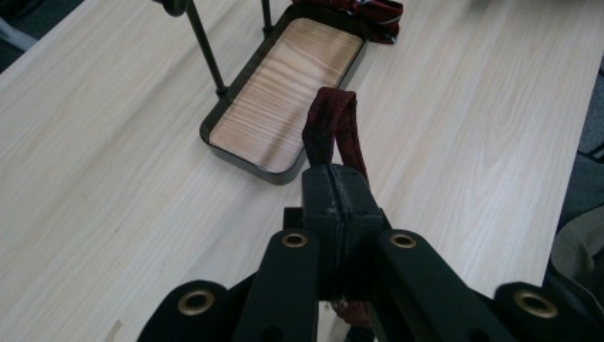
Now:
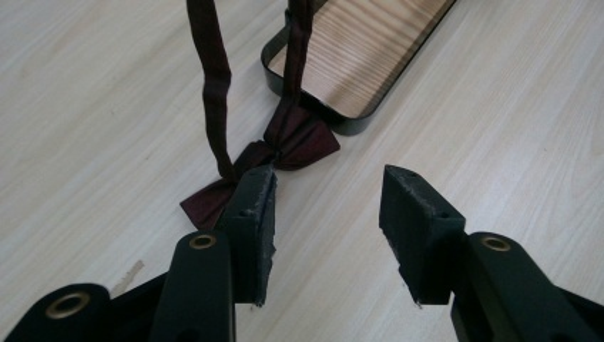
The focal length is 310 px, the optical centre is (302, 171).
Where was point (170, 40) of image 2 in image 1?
[127, 126]
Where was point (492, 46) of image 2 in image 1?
[395, 87]
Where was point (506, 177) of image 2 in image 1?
[418, 197]
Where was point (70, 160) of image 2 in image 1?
[51, 243]
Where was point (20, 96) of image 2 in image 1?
[4, 194]
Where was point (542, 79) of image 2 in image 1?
[439, 109]
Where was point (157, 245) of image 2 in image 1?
[132, 305]
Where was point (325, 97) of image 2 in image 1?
[260, 156]
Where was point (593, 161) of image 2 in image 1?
[487, 172]
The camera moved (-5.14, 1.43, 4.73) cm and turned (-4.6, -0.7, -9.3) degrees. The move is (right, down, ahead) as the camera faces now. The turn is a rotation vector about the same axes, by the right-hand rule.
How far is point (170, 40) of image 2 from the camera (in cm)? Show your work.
Match in image 1: (127, 126)
Lens distortion: small
Without the rotation = (127, 126) rotated by (4.6, 0.7, 9.3) degrees = (140, 73)
Disparity in y = 73 - 40 = 33 px
Pixels from centre = 73 - 171 = -98 px
Depth = (focal length * move down - pixels from centre * move ahead) / disparity = (310 * 1.43 - (-98) * 4.73) / 33 = (443.3 - (-463.54)) / 33 = 906.84 / 33 = 27.5 cm
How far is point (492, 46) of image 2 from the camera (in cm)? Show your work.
Match in image 1: (395, 87)
Lens distortion: small
Without the rotation = (395, 87) rotated by (4.6, 0.7, 9.3) degrees = (416, 76)
Disparity in x = 416 - 492 = -76 px
Pixels from centre = 416 - 302 = 114 px
Depth = (focal length * move right - pixels from centre * move ahead) / disparity = (310 * (-5.14) - 114 * 4.73) / (-76) = (-1593.4 - 539.22) / (-76) = -2132.62 / (-76) = 28.1 cm
